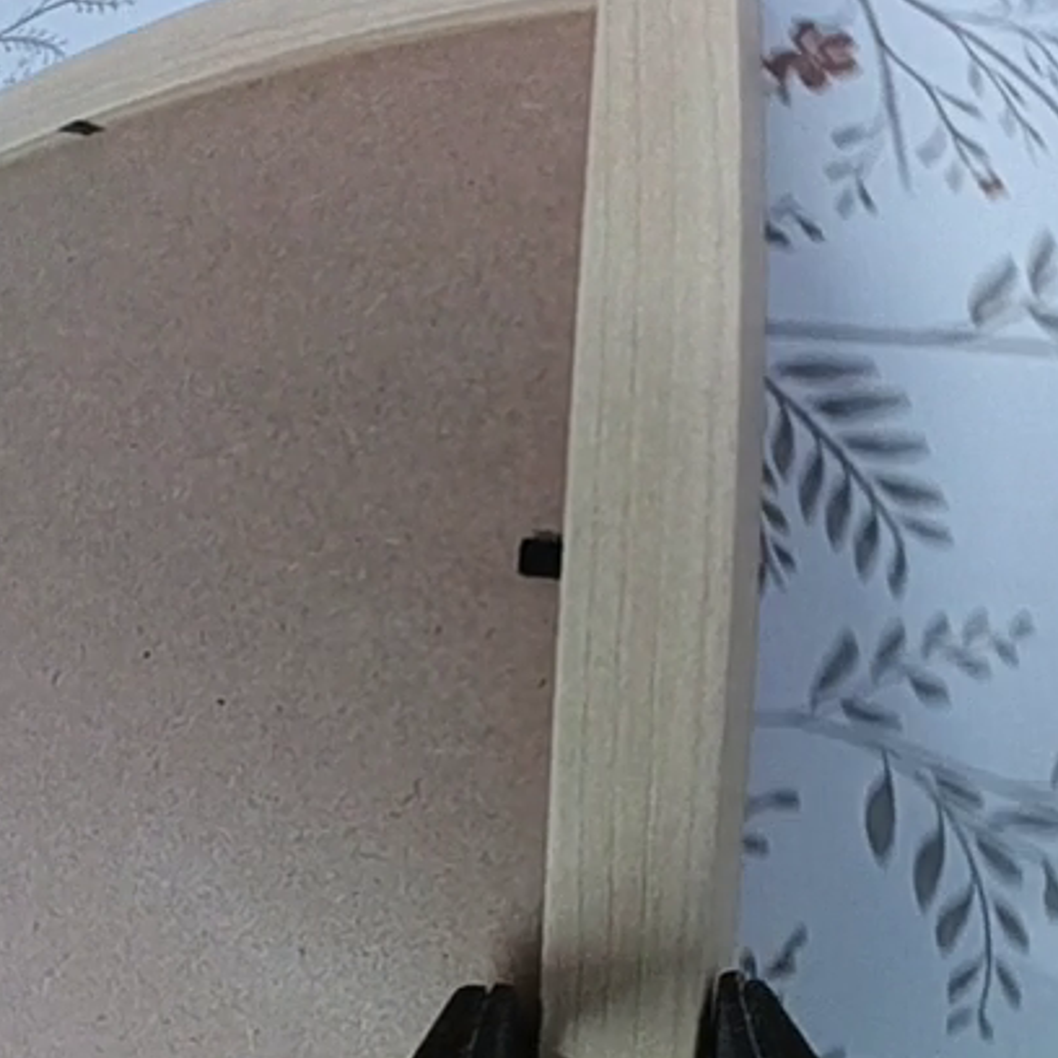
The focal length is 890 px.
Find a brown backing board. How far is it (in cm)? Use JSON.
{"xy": [198, 390], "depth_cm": 12.8}
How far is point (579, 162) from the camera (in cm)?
11.5
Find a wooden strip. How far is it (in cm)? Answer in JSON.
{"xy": [665, 385], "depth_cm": 10.1}
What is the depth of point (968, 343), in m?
0.106
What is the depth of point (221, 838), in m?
0.119
